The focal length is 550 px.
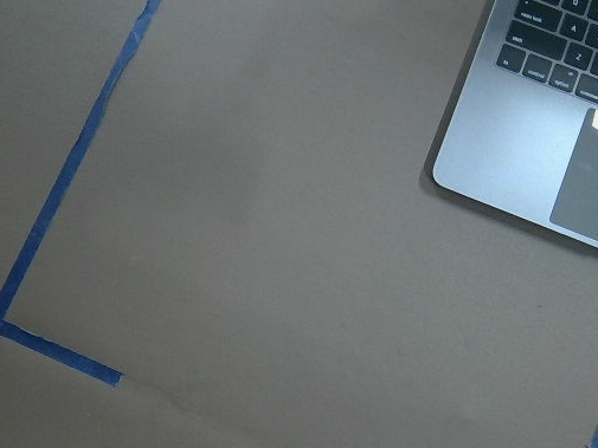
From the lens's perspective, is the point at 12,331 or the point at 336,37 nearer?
the point at 12,331

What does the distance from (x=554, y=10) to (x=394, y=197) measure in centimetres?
17.4

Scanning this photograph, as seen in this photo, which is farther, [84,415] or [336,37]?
[336,37]

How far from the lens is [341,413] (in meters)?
0.359

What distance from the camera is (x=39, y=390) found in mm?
353

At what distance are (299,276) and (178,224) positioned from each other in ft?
0.290

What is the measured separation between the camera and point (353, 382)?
36.2 cm

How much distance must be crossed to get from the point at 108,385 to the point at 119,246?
91mm

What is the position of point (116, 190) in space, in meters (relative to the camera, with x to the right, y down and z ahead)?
(-0.123, -0.022, 0.369)

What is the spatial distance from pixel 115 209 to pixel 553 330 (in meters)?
0.304

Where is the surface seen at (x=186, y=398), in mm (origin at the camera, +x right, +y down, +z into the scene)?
(-73, 114, 356)

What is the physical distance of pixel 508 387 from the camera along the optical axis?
14.36 inches

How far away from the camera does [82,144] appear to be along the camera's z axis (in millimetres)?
372

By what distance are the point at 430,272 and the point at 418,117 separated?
107 millimetres

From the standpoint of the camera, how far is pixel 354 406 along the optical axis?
14.16 inches

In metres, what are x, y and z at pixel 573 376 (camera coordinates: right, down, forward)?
(0.183, 0.102, 0.367)

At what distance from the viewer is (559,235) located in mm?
377

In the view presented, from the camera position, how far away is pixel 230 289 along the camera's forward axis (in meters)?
0.365

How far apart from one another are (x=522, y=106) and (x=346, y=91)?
121 millimetres

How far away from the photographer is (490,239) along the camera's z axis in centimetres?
37.5

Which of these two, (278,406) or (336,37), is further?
(336,37)
